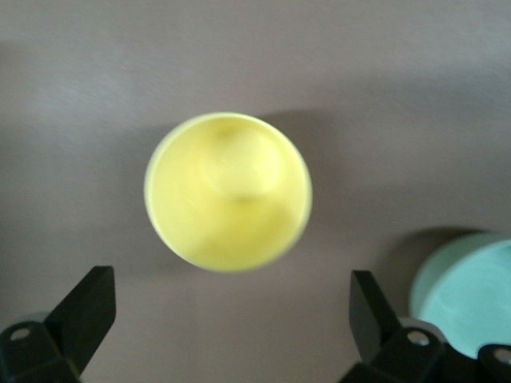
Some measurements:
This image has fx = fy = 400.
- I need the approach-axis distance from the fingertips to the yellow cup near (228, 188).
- 102 mm
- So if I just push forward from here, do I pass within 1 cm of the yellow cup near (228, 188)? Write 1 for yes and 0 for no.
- 0
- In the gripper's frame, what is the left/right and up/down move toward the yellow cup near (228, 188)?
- left: 9 mm / up: 22 mm
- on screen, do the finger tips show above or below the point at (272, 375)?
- above
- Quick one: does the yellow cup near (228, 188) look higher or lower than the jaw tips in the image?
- higher
